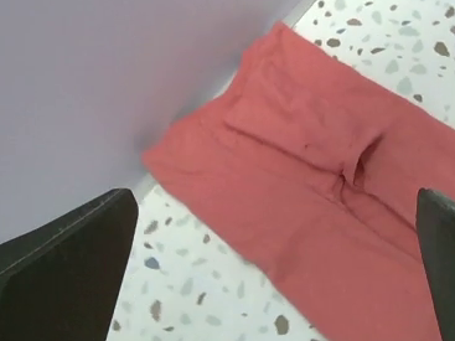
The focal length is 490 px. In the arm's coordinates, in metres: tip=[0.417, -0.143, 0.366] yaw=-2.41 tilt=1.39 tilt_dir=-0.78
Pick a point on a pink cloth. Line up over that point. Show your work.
Pink cloth: pixel (305, 165)
Going straight down, the gripper lands at: (397, 338)
Error right in the image ~ -0.084 m
Error up in the image ~ 0.185 m
Image right, in the arm's axes = (cos(yaw), sin(yaw)) = (cos(-2.41), sin(-2.41)) = (-0.744, -0.668)
Image up, in the arm's axes = (-sin(yaw), cos(yaw)) = (0.668, -0.744)
Move = error right * image right + error up * image up = -0.084 * (-0.744, -0.668) + 0.185 * (0.668, -0.744) = (0.186, -0.082) m
New position = tip + move = (0.417, -0.143) + (0.186, -0.082) = (0.603, -0.225) m
Length of the move = sqrt(0.186**2 + (-0.082)**2) = 0.203 m
Lined up before moving (within 0.02 m)? 0.203 >= 0.02, so no
